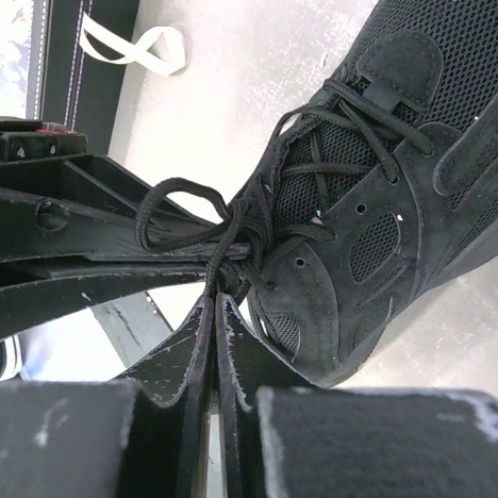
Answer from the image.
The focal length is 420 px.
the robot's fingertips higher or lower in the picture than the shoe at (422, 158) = lower
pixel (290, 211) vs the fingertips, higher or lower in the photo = higher
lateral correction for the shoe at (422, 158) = right
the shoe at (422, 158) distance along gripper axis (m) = 0.038
